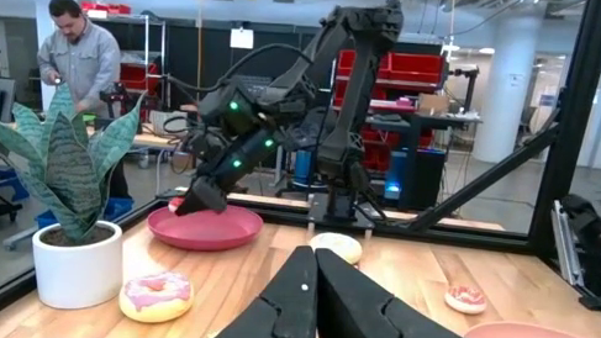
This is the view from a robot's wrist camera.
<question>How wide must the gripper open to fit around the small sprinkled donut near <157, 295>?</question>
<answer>7.8 cm.</answer>
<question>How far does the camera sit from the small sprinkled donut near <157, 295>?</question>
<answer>44.0 cm.</answer>
